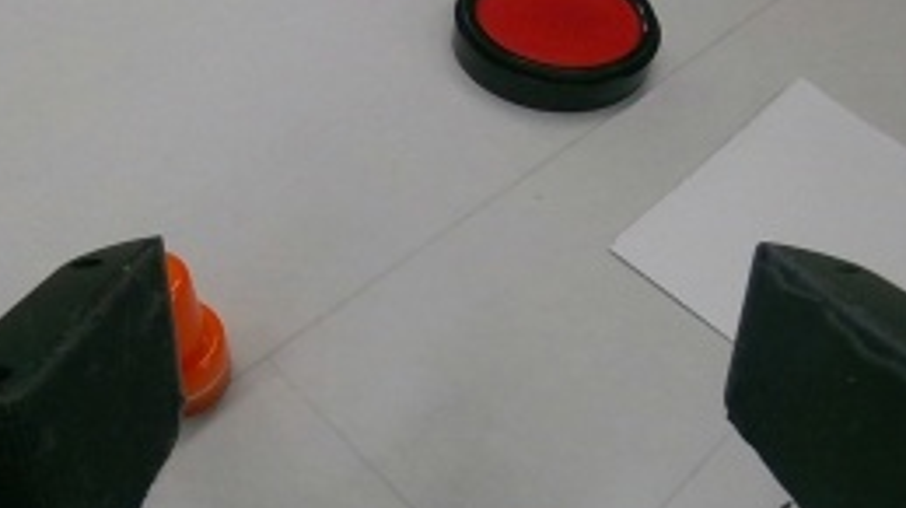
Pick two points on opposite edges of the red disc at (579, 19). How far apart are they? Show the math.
Actual span ≈ 5.4 cm
Endpoints: (477, 19), (638, 19)
Apparent span = 638 - 477 = 161 px
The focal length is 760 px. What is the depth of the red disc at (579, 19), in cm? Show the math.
Distance from the camera = focal length * actual span / apparent span = 760 * 5.4 / 161 = 25.5 cm
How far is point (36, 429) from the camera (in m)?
0.071
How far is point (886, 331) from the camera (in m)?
0.080
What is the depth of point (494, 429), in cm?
18.2
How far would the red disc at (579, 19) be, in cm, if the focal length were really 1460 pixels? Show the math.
Distance from the camera = focal length * actual span / apparent span = 1460 * 5.4 / 161 = 49.0 cm
